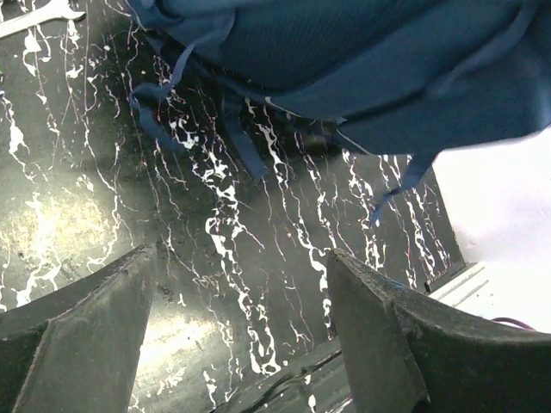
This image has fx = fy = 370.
(1) dist the wrench seen at (25, 21) to the spot at (86, 345)?
Solution: Approximately 440 mm.
(2) dist the spot at (506, 188) to the spot at (355, 283)?
Solution: Approximately 761 mm.
(3) dist the spot at (350, 202) to the spot at (285, 335)?
Solution: Approximately 247 mm.
(4) dist the spot at (449, 342) to the spot at (22, 157)?
Solution: Approximately 413 mm.
(5) Guess how far the wrench seen at (25, 21) is from the lens.
Solution: 379 mm from the camera.
(6) The spot at (86, 345) is how far from the camera?
Solution: 82 mm.
(7) Estimate how far from the lens the spot at (22, 157) is.
Solution: 354 mm, roughly.
